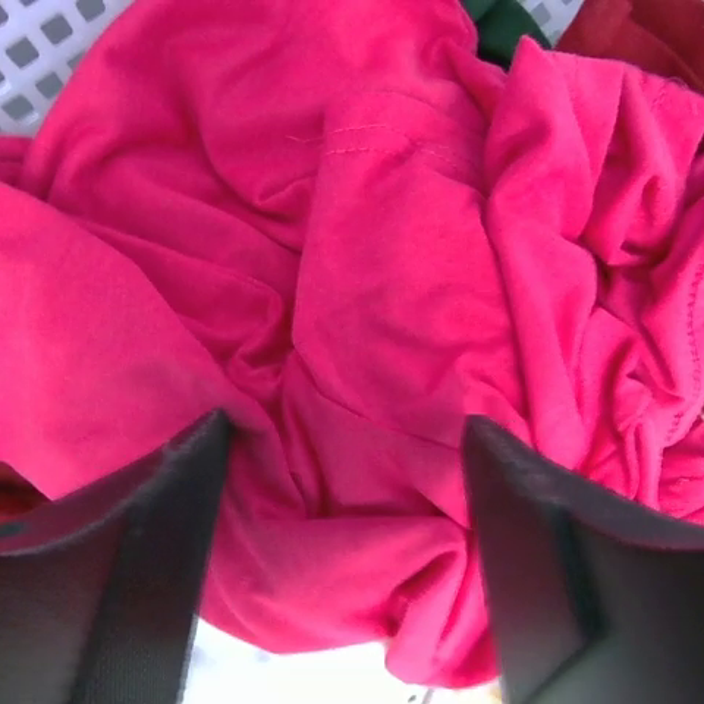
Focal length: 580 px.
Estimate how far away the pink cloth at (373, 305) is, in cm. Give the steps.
True size ~ 22.8 cm
Endpoints: (58, 102), (703, 518)
Size in pixels = sqrt((703 - 58)**2 + (518 - 102)**2) = 768 px
Distance = focal length * true size / size in pixels = 580 * 22.8 / 768 = 17.2 cm
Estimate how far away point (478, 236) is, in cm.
15.4
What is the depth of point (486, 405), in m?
0.145
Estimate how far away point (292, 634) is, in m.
0.146
